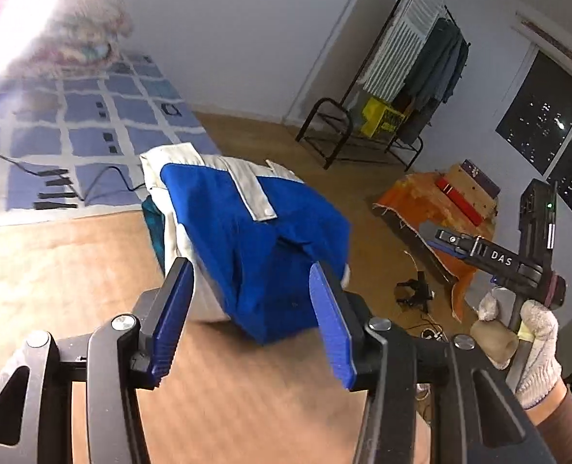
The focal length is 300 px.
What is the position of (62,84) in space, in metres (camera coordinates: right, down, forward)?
(-0.665, -0.426, 0.627)

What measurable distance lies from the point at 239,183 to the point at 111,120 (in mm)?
467

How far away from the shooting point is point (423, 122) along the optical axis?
240.9 cm

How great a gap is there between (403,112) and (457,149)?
44.62 inches

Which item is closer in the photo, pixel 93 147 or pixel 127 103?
pixel 93 147

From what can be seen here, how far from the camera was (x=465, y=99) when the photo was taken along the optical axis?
2.73m

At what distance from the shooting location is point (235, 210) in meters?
0.41

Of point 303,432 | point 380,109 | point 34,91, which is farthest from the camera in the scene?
point 380,109

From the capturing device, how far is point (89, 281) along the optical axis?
0.34 meters

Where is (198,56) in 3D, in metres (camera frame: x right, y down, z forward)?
(-0.475, -0.980, 1.416)

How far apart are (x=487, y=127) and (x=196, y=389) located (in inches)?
142.92

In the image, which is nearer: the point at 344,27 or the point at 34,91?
the point at 34,91

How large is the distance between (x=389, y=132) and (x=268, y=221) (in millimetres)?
2290

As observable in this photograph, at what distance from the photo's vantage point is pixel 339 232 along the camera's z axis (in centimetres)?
52.8

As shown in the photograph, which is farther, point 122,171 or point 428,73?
point 428,73

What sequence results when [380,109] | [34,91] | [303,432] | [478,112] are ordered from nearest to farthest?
[303,432], [34,91], [380,109], [478,112]

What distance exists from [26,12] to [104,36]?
0.911ft

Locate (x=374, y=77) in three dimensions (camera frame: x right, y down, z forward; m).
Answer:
(0.648, -1.044, 1.816)

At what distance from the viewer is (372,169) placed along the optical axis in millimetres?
2527

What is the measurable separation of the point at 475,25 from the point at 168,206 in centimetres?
384.2

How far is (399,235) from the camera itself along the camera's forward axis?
178.5 cm

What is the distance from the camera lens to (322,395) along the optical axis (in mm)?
410

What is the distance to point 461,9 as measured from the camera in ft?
7.42
